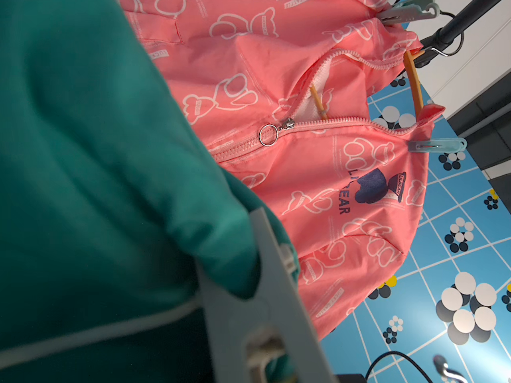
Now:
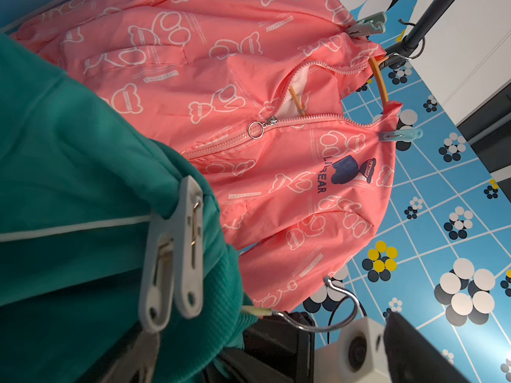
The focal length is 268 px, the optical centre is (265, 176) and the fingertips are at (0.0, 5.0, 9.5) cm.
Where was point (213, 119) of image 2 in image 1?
[215, 119]
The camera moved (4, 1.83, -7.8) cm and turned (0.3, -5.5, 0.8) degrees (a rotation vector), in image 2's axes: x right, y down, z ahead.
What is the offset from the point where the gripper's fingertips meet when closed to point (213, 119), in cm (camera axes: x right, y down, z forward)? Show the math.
In image 1: (215, 119)
Lens distortion: small
Without the rotation = (215, 119) rotated by (-0.3, 5.5, -0.8) degrees = (241, 122)
Disparity in x = 241 - 213 = 28 px
Pixels from centre = 241 - 265 = -24 px
Depth = (focal length * move right - pixels from centre * move ahead) / disparity = (268 * 4 - (-24) * (-7.8)) / 28 = (1072 - 187.2) / 28 = 884.8 / 28 = 31.6 cm
Right of the camera ≈ -6.2 cm
Down from the camera ≈ -6.2 cm
From the fingertips = (right, down, depth) - fingertips = (-6.2, -6.2, 31.6) - (0.0, 5.0, 9.5) = (-6.2, -11.2, 22.1) cm
If I closed now, would that point be between the fingertips? no
